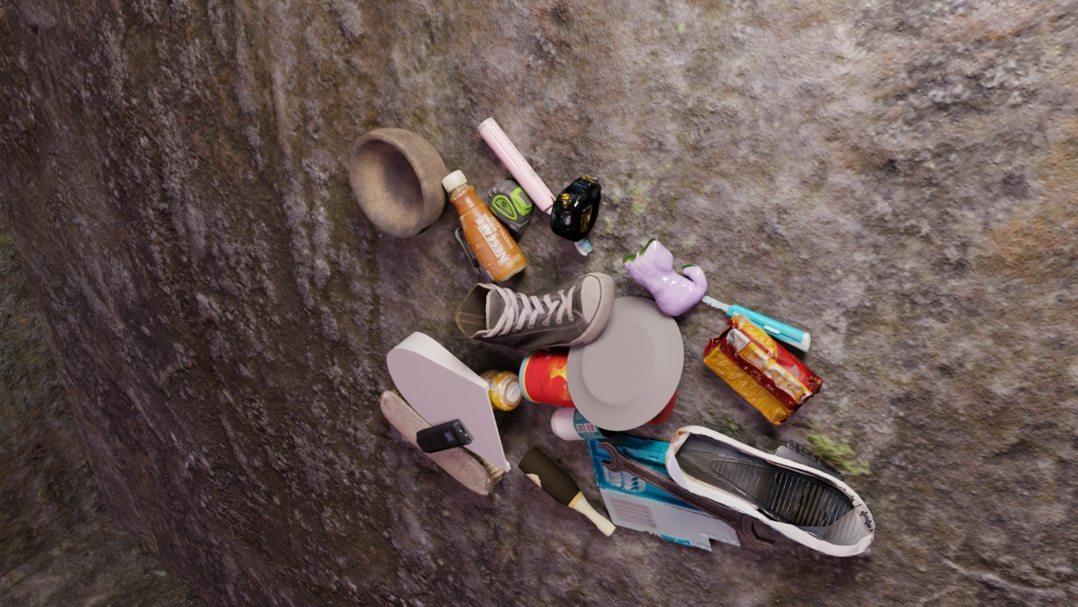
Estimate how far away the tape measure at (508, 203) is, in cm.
105.5
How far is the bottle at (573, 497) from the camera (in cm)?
125.6
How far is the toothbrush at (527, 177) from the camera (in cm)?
102.4
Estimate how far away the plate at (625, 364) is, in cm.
100.2
